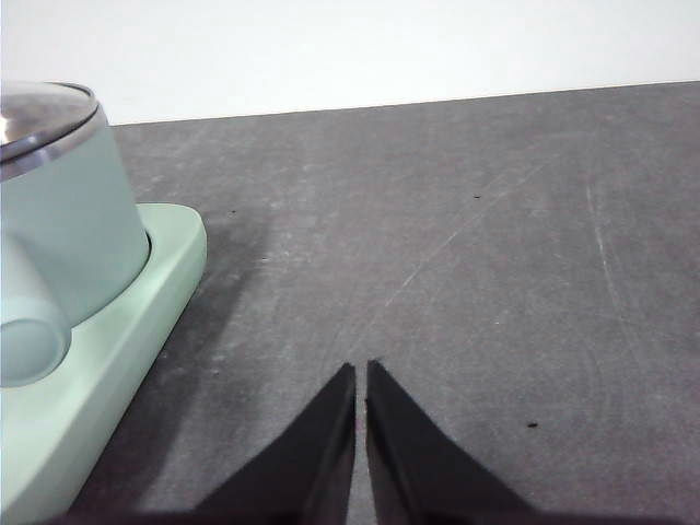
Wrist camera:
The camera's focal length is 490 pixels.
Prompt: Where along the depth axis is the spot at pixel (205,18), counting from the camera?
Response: Around 64.5 centimetres.

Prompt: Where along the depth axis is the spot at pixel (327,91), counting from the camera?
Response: Around 68.4 centimetres.

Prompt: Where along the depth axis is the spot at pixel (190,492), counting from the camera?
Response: Around 23.0 centimetres.

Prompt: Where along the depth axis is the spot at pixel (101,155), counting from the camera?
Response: Around 25.3 centimetres.

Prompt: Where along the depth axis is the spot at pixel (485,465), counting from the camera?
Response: Around 22.8 centimetres.

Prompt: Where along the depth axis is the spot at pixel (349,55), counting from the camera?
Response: Around 65.5 centimetres.

